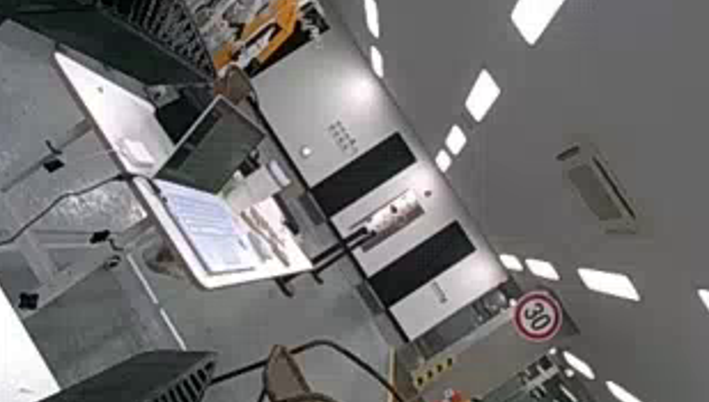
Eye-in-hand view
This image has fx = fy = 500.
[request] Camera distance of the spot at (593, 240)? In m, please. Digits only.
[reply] 4.8
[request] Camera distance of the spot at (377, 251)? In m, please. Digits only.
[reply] 9.6
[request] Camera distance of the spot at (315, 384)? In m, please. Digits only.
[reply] 4.1
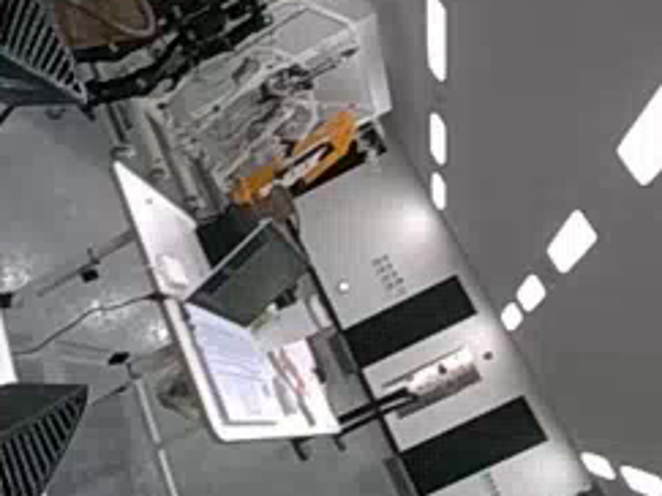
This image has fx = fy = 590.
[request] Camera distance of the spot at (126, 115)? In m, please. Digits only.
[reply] 3.9
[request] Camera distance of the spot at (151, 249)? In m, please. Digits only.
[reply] 1.1
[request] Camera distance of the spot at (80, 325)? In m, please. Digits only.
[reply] 2.2
